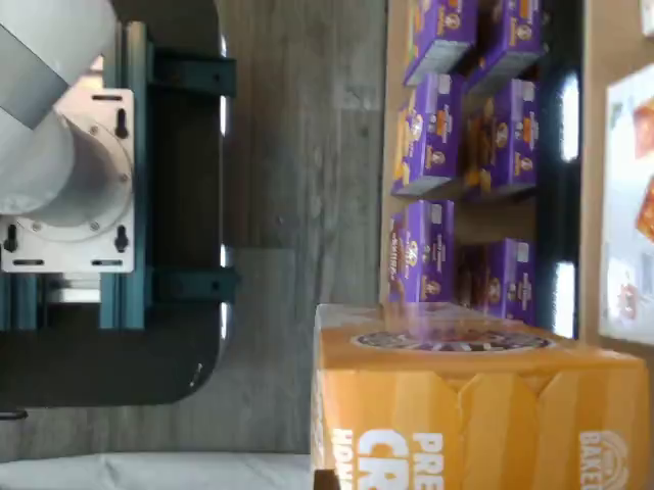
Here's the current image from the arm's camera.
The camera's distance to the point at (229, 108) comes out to 104.8 cm.
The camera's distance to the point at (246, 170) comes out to 105.2 cm.
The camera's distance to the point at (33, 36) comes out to 33.0 cm.
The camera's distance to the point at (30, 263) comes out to 62.8 cm.
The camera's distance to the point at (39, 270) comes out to 62.7 cm.
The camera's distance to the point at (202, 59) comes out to 69.0 cm.
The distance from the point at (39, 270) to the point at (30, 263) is 1.2 cm.
